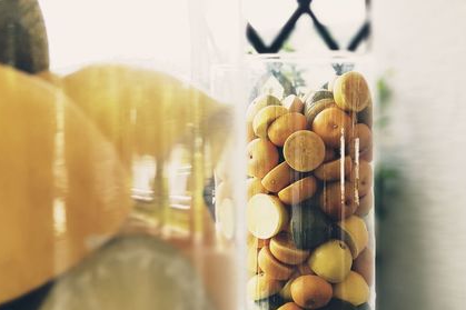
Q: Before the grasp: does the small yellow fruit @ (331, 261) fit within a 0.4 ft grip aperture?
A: Yes
